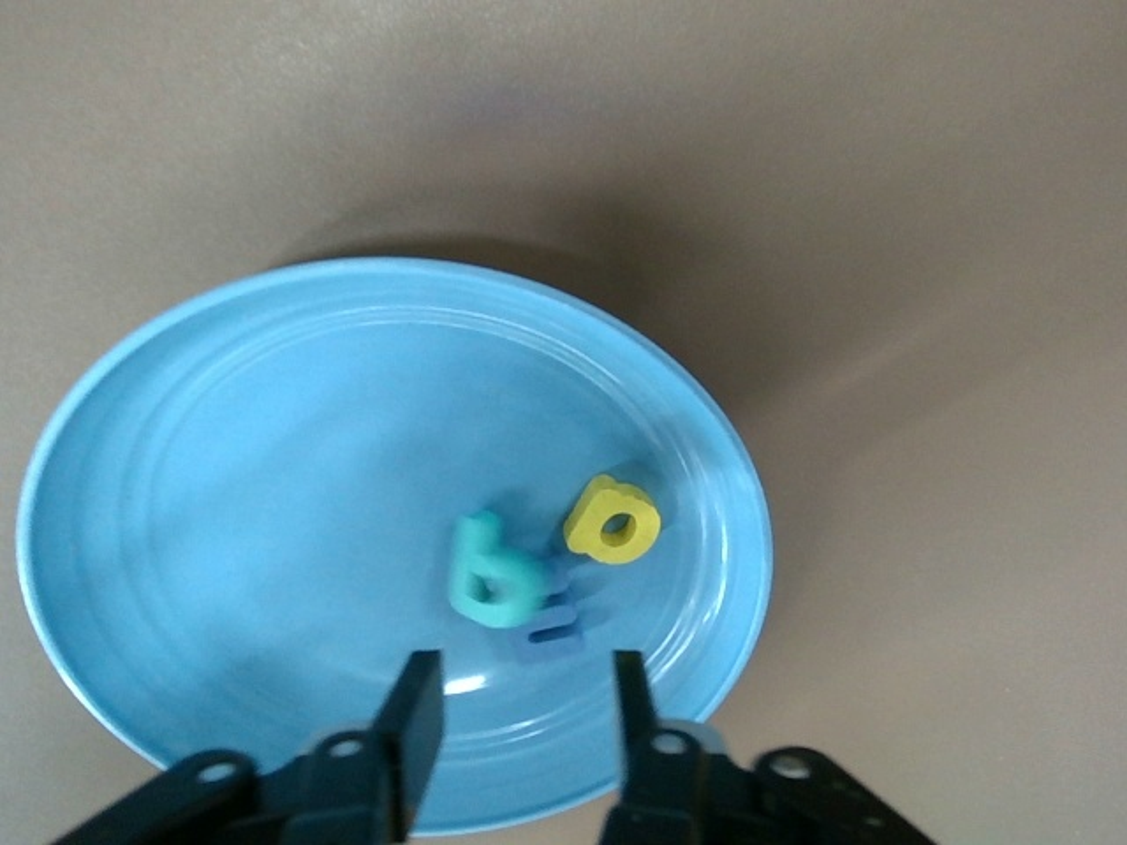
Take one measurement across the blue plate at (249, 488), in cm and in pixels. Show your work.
Real size: about 19.0 cm
Edges: (39, 443), (758, 631)
Apparent size = sqrt((758 - 39)^2 + (631 - 443)^2) = 743 px
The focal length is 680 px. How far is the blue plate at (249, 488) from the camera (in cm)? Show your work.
Depth = focal length * real size / apparent size = 680 * 19.0 / 743 = 17.4 cm
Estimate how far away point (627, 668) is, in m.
0.148
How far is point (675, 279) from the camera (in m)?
0.177
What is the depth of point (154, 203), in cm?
15.7
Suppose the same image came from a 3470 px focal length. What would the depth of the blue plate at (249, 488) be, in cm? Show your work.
Depth = focal length * real size / apparent size = 3470 * 19.0 / 743 = 88.7 cm
